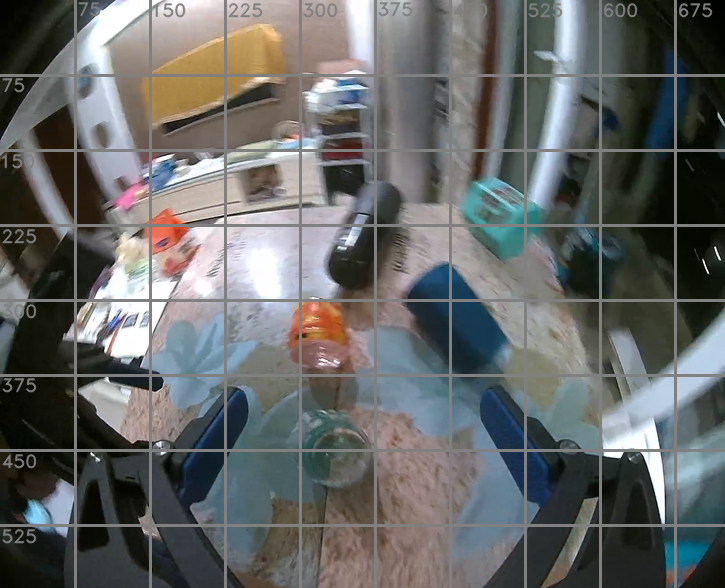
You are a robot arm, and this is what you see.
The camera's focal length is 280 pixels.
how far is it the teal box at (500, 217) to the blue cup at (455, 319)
7.1 inches

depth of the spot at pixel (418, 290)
11.3 inches

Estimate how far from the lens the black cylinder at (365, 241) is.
13.3 inches

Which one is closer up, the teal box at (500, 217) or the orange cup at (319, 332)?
The orange cup

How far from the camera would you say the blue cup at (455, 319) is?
10.5 inches

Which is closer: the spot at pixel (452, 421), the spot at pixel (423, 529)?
The spot at pixel (423, 529)

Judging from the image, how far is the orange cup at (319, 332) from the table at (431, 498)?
7.7 inches

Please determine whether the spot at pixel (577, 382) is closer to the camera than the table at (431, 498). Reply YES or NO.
NO

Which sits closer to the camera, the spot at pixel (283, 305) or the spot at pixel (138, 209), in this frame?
The spot at pixel (283, 305)

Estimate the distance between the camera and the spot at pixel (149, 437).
9.9 inches

